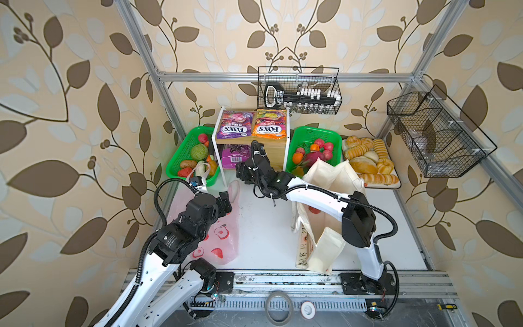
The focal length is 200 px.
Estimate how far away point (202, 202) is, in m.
0.49
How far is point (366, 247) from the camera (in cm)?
52.6
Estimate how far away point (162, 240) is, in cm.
45.5
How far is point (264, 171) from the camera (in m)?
0.63
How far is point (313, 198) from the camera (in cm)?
56.5
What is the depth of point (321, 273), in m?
0.78
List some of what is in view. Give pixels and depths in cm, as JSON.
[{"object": "green cabbage", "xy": [199, 152], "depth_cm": 105.8}, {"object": "yellow black screwdriver", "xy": [440, 306], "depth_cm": 69.6}, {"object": "large round bread loaf", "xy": [362, 164], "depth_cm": 104.4}, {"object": "orange tangerine", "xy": [298, 156], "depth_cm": 107.5}, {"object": "grey tape roll", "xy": [290, 314], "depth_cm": 65.9}]
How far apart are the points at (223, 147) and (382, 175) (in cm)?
81.3
